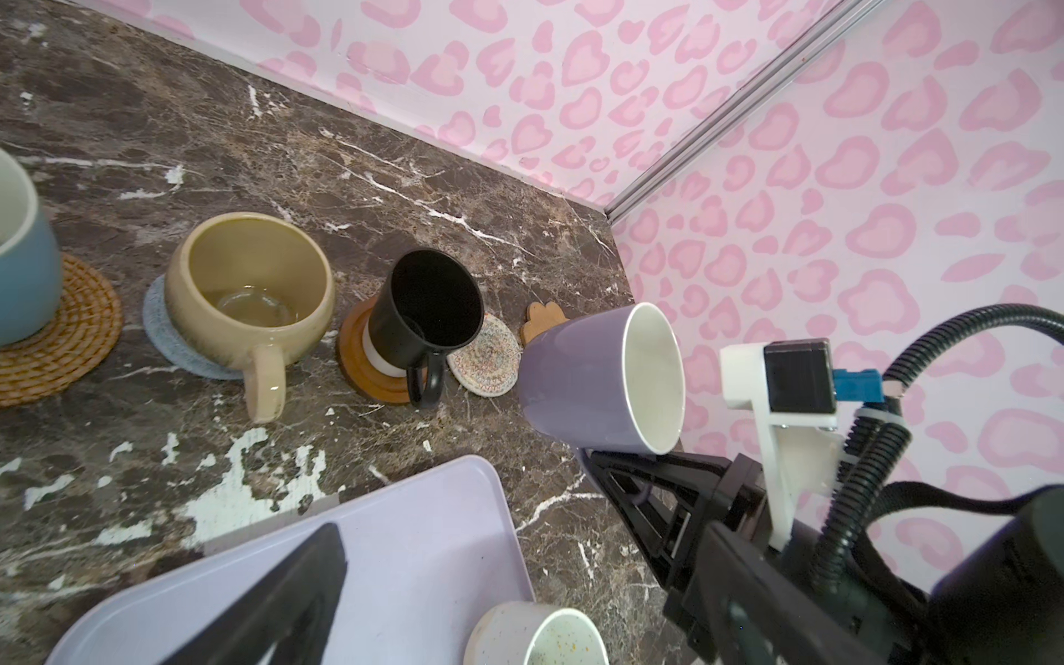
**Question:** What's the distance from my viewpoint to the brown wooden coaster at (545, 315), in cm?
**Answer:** 54.8 centimeters

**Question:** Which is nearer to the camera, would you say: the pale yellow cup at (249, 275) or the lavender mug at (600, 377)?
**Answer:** the lavender mug

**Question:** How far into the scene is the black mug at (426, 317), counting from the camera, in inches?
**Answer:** 15.3 inches

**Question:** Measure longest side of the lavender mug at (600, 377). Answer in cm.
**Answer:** 11.8 centimeters

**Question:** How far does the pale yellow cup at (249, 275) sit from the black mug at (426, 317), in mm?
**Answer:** 153 millimeters

